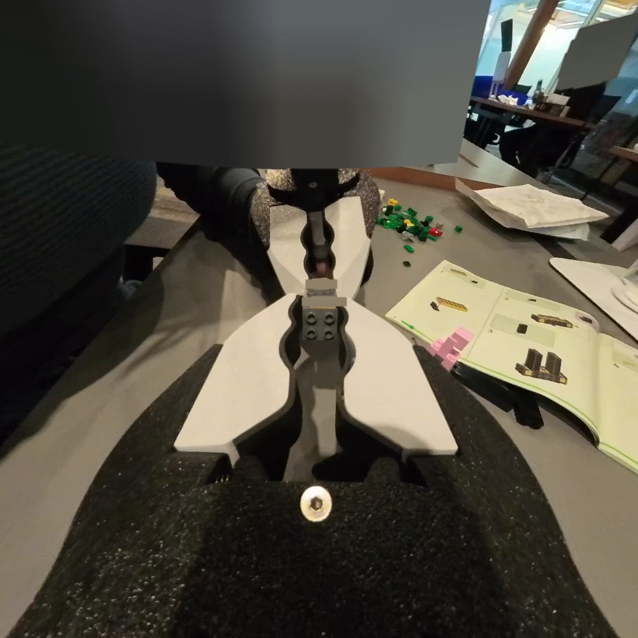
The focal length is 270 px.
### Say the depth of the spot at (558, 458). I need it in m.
Roughly 0.194 meters.

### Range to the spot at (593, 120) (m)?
Close to 2.476 meters.

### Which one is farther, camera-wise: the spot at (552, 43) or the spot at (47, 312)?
The more distant is the spot at (552, 43).

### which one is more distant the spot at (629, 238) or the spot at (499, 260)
The spot at (629, 238) is further away.

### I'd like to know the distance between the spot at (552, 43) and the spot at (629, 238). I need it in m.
I get 4.187 meters.

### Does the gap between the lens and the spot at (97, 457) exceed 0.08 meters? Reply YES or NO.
YES.

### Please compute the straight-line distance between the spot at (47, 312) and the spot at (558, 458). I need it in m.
Around 0.378 meters.

